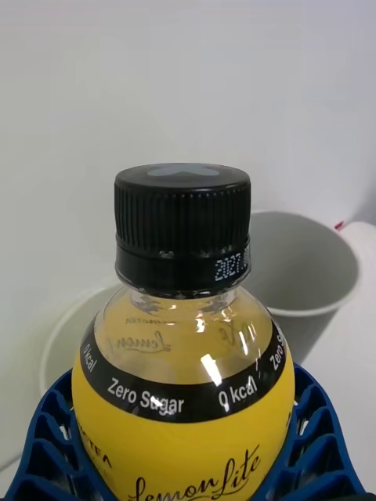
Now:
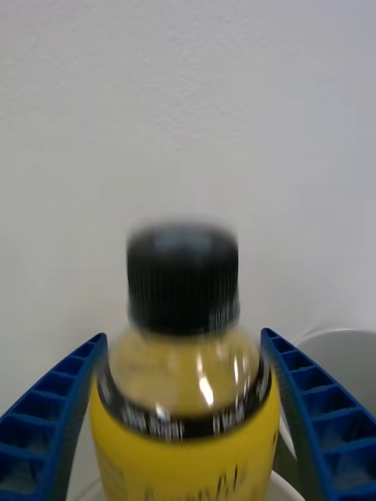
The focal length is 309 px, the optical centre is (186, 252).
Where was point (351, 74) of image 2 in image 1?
[268, 6]
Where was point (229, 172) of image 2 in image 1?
[170, 86]
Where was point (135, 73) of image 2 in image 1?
[98, 7]
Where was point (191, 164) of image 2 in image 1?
[142, 79]
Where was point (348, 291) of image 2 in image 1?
[269, 186]
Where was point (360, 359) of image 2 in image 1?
[276, 238]
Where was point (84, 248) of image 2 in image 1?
[71, 137]
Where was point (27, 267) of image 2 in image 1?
[35, 147]
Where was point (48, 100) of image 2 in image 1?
[40, 28]
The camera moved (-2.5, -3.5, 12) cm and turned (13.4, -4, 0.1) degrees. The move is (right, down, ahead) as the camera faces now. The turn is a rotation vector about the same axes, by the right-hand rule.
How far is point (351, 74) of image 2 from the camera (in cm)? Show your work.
Match in image 1: (268, 6)
Lens distortion: small
Without the rotation = (268, 6) rotated by (-13.4, 4, -0.1) degrees = (278, 104)
Disparity in x = 278 − 351 = -73 px
Pixels from centre = 278 − 186 = 92 px
Depth = (focal length × move right − pixels from centre × move ahead) / disparity = (309 × (-2.5) − 92 × 12) / (-73) = (-772.5 − 1104) / (-73) = -1876.5 / (-73) = 25.7 cm
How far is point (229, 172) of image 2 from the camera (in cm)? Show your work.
Match in image 1: (170, 86)
Lens distortion: small
Without the rotation = (170, 86) rotated by (-13.4, 4, -0.1) degrees = (192, 170)
Disparity in x = 192 − 229 = -37 px
Pixels from centre = 192 − 186 = 6 px
Depth = (focal length × move right − pixels from centre × move ahead) / disparity = (309 × (-2.5) − 6 × 12) / (-37) = (-772.5 − 72) / (-37) = -844.5 / (-37) = 22.8 cm
